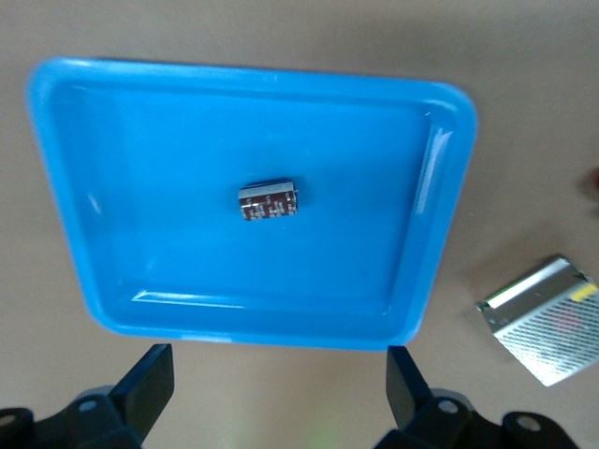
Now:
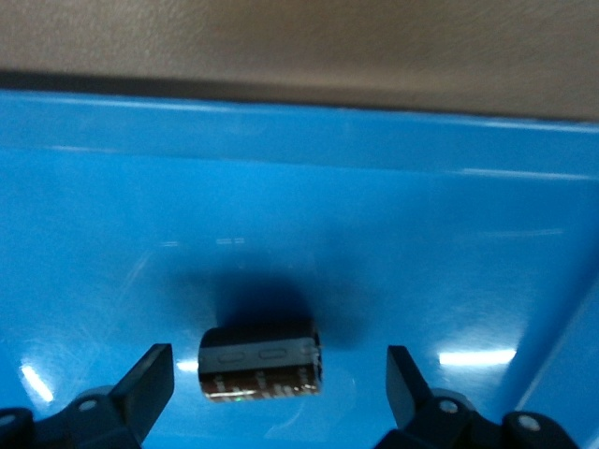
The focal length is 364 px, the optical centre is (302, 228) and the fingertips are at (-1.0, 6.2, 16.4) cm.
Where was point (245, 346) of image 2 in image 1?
[262, 186]
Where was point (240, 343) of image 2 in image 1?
[259, 186]
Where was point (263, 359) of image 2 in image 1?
[269, 190]
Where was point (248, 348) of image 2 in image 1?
[263, 187]
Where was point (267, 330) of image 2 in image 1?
[271, 182]
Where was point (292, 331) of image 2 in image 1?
[283, 181]
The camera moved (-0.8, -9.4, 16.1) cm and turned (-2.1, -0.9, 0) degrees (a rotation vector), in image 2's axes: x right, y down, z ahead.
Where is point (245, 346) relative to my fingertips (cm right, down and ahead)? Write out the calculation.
In image 1: (262, 186)
Lens distortion: small
Corrected for the turn = (262, 186) rotated by (2.1, 0.9, 0) degrees = (268, 172)
Shift in y = 172 - 346 = -174 px
Pixels from centre = 172 - 228 = -56 px
Depth = (focal length * move down - pixels from centre * move ahead) / shift = (364 * (-9.4) - (-56) * 16.1) / (-174) = (-3421.6 - (-901.6)) / (-174) = -2520 / (-174) = 14.5 cm
Right of the camera = (x - centre x) * depth / focal length = (245 - 302) * 14.5 / 364 = -2.3 cm
Down from the camera = (y - centre y) * depth / focal length = (346 - 228) * 14.5 / 364 = 4.7 cm
From the fingertips = (right, down, depth) - fingertips = (-2.3, 4.7, 14.5) - (-1.0, 6.2, 16.4) = (-1.3, -1.5, -1.9) cm
If I closed now, would that point be between the fingertips? maybe
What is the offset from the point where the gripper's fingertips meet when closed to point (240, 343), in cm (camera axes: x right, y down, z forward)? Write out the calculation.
In image 1: (259, 186)
Lens distortion: small
Corrected for the turn = (259, 186) rotated by (2.1, 0.9, 0) degrees = (265, 173)
Shift in y = 173 - 343 = -170 px
Pixels from centre = 173 - 228 = -55 px
Depth = (focal length * move down - pixels from centre * move ahead) / shift = (364 * (-9.4) - (-55) * 16.1) / (-170) = (-3421.6 - (-885.5)) / (-170) = -2536.1 / (-170) = 14.9 cm
Right of the camera = (x - centre x) * depth / focal length = (240 - 302) * 14.9 / 364 = -2.5 cm
Down from the camera = (y - centre y) * depth / focal length = (343 - 228) * 14.9 / 364 = 4.7 cm
From the fingertips = (right, down, depth) - fingertips = (-2.5, 4.7, 14.9) - (-1.0, 6.2, 16.4) = (-1.5, -1.5, -1.5) cm
If I closed now, would that point be between the fingertips? maybe
